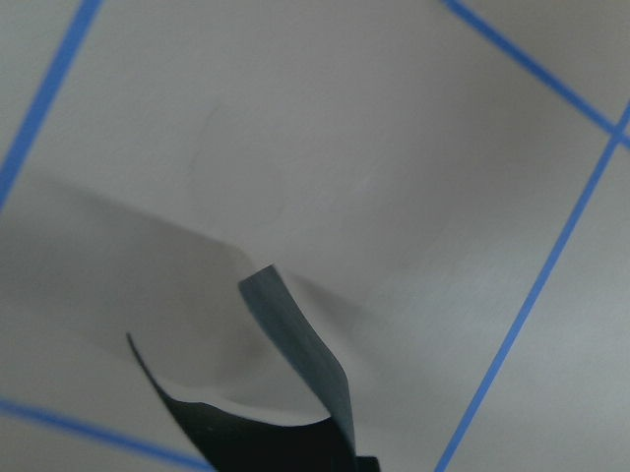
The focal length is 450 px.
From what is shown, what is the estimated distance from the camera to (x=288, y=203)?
1.096 ft

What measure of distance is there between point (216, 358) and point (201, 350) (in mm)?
13

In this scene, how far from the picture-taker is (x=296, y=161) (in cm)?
32.8

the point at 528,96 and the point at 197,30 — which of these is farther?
the point at 528,96

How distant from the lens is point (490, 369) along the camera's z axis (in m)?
0.399

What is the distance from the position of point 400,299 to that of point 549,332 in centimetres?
15.3

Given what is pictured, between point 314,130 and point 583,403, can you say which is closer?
point 314,130

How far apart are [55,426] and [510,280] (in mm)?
365

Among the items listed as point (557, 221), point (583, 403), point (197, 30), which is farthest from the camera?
point (583, 403)

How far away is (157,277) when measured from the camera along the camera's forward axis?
0.313 metres

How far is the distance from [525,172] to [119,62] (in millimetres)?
312

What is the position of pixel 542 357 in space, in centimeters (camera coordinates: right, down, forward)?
(20.7, 11.2, 41.2)

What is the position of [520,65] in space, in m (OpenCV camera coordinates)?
(0.159, -0.131, 0.352)

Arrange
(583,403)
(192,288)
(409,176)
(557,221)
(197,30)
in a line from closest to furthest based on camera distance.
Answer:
1. (197,30)
2. (192,288)
3. (409,176)
4. (557,221)
5. (583,403)

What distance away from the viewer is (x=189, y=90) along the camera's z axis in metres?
0.299

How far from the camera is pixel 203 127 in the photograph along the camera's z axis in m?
0.306

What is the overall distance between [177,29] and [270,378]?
0.251m

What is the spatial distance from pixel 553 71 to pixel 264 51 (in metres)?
0.233

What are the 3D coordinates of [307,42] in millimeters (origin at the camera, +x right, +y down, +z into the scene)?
(-5, -130, 309)

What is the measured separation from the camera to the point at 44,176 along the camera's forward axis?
0.938 ft

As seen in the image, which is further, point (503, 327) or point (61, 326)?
point (503, 327)

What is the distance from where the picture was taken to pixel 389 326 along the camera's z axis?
14.47 inches

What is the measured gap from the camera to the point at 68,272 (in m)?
0.297
